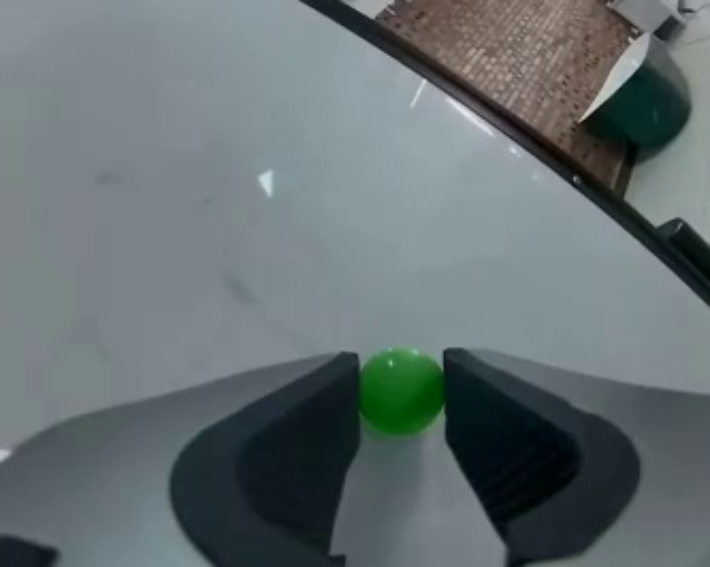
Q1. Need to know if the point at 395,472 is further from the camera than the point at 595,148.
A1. No.

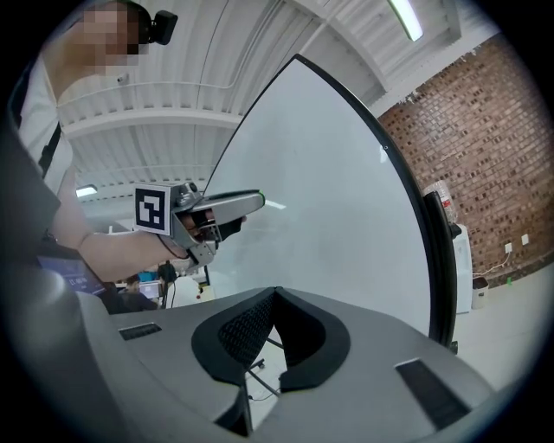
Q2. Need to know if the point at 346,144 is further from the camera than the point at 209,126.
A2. No.

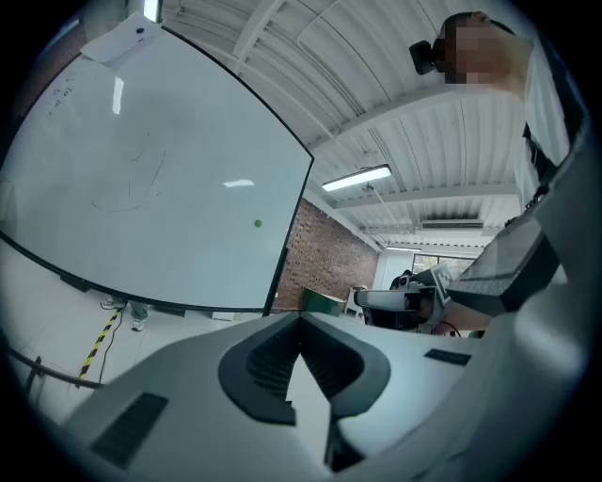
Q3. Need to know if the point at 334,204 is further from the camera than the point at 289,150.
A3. Yes.

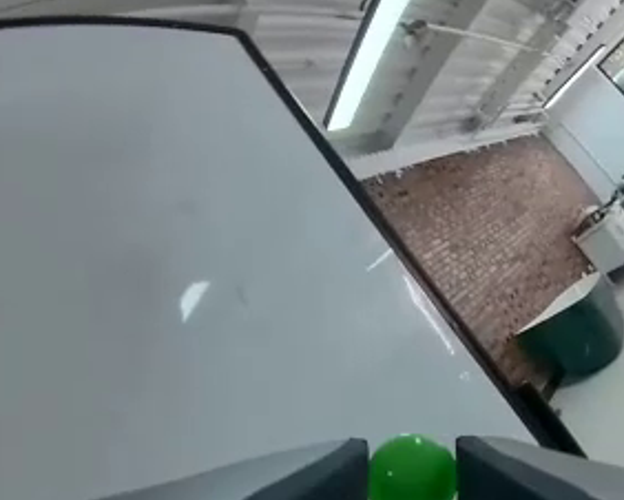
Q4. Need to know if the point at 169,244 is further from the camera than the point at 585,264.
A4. No.

